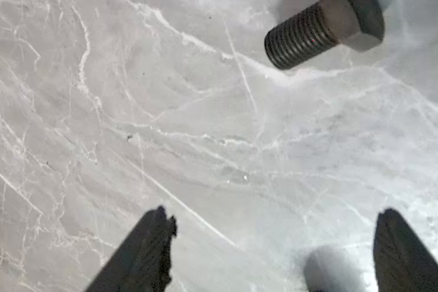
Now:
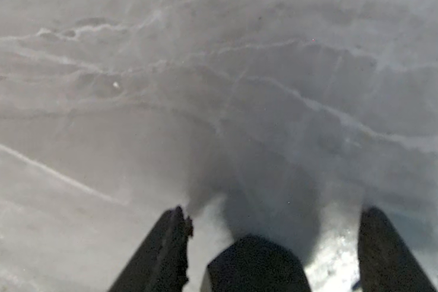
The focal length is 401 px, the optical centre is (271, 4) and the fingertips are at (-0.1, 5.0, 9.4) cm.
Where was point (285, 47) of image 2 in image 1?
[352, 183]
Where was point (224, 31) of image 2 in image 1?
[315, 163]
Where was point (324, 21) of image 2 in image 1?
[377, 173]
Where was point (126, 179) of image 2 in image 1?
[245, 235]
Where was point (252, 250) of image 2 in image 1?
out of view
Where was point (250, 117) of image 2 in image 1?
[326, 218]
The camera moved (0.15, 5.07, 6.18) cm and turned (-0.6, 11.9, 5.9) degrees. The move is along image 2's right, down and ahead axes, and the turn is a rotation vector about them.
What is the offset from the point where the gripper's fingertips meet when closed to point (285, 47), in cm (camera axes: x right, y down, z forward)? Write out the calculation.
Match in image 1: (352, 183)
Lens distortion: small, but non-square pixels can throw off triangulation
Depth ≈ 9.4 cm
Right of the camera = (x − centre x) × depth ÷ focal length = (285 − 271) × 9.4 ÷ 401 = 0.3 cm
Down from the camera = (y − centre y) × depth ÷ focal length = (47 − 4) × 9.4 ÷ 401 = 1.0 cm
Offset = (right, down, depth) − fingertips = (0.3, 1.0, 9.4) − (-0.1, 5.0, 9.4) = (0.4, -4.0, 0.0) cm
Between the fingers? no
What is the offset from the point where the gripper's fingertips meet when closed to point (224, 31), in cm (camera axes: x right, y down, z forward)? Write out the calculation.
Match in image 1: (315, 163)
Lens distortion: small, but non-square pixels can throw off triangulation
Depth ≈ 9.7 cm
Right of the camera = (x − centre x) × depth ÷ focal length = (224 − 271) × 9.7 ÷ 401 = -1.1 cm
Down from the camera = (y − centre y) × depth ÷ focal length = (31 − 4) × 9.7 ÷ 401 = 0.7 cm
Offset = (right, down, depth) − fingertips = (-1.1, 0.7, 9.7) − (-0.1, 5.0, 9.4) = (-1.0, -4.3, 0.3) cm
Between the fingers? no
